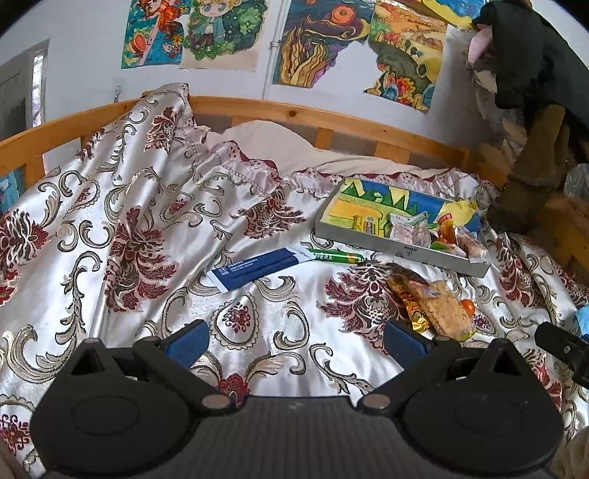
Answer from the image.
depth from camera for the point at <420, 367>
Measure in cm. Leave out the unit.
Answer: 7.5
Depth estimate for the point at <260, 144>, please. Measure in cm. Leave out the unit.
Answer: 68.1
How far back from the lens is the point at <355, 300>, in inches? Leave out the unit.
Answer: 14.9
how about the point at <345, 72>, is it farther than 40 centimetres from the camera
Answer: yes
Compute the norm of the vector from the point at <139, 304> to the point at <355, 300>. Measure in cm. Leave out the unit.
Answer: 28.3
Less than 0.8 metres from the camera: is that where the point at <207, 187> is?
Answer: yes
